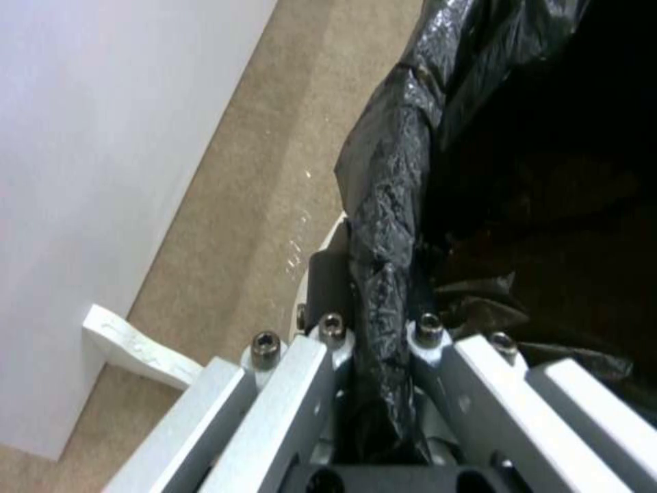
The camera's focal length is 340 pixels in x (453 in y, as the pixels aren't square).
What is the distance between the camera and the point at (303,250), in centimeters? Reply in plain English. Seen from the camera, the point at (303,250) lies at a depth of 59.5 cm.
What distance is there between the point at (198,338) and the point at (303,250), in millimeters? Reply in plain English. The point at (198,338) and the point at (303,250) sit about 204 mm from each other.
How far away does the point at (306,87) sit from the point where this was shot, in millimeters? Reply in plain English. From the viewpoint of this photo, the point at (306,87) is 772 mm away.
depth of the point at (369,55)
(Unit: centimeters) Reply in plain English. From the lens, the point at (369,55) is about 86.7 cm away.
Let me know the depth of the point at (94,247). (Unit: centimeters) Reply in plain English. From the viewpoint of this photo, the point at (94,247) is 36.9 cm away.
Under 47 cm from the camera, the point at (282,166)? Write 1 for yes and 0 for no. 0
